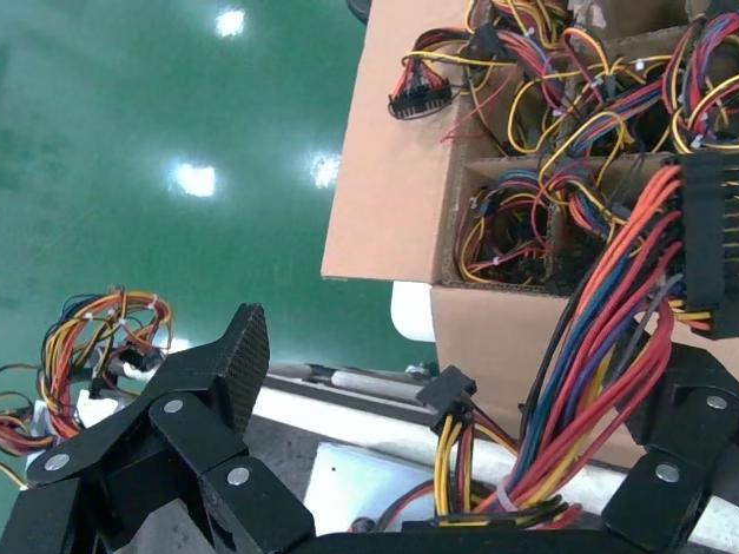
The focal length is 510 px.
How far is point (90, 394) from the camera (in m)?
0.49
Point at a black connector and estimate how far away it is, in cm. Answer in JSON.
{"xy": [424, 99], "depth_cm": 41.9}
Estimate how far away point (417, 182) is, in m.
0.43
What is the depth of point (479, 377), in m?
0.40
